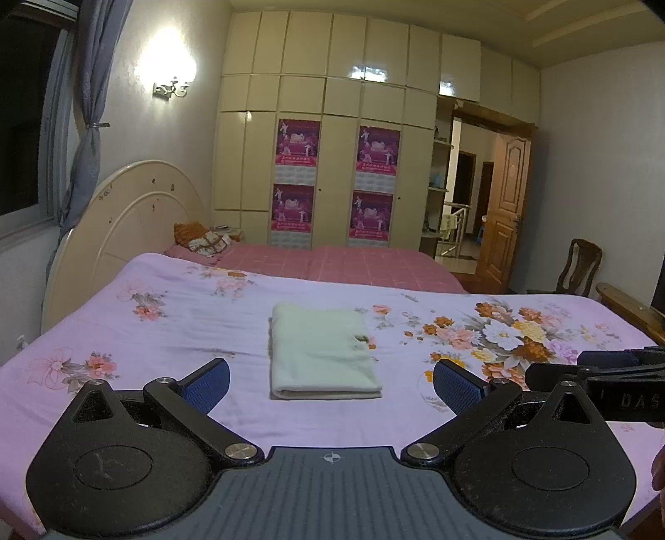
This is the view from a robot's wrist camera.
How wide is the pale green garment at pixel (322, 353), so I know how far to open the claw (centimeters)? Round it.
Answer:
19 cm.
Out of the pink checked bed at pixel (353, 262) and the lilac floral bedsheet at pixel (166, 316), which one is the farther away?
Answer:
The pink checked bed.
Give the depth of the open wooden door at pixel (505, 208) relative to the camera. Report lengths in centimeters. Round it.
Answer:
310 cm.
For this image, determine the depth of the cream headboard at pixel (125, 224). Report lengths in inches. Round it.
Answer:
53 in.
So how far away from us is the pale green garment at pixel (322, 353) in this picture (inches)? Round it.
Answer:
22 in.
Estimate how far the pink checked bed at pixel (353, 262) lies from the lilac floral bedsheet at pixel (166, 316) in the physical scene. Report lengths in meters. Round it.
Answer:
1.60 m.
